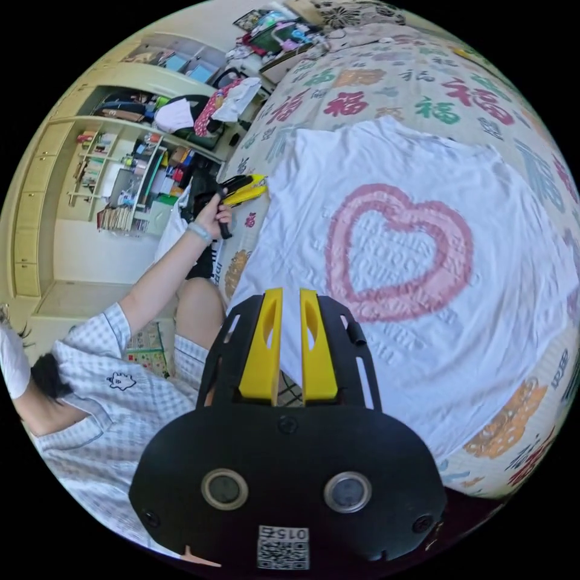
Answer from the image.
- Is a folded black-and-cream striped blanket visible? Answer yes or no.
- No
- Let me know whether the white short-sleeve shirt located at 417,254 is farther from the camera than 16 inches. Answer yes or no. Write 'can't see it' for anything that's not in the picture.
- No
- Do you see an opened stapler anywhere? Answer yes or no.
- No
